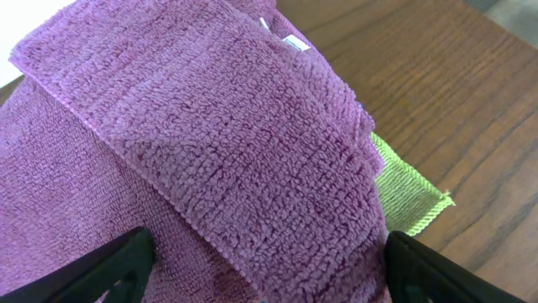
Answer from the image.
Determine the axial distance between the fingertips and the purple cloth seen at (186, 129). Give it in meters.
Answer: 0.018m or so.
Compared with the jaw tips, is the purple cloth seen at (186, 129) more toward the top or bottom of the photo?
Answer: The purple cloth seen at (186, 129) is closer to the top edge than the jaw tips.
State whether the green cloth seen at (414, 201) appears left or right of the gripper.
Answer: The green cloth seen at (414, 201)? right.
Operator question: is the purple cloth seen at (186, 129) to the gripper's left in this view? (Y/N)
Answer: Y
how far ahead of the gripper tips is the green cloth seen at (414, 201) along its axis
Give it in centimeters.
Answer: 5.2cm forward.
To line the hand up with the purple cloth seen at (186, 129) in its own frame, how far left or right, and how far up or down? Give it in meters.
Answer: Move 0.028m left and 0.038m up.
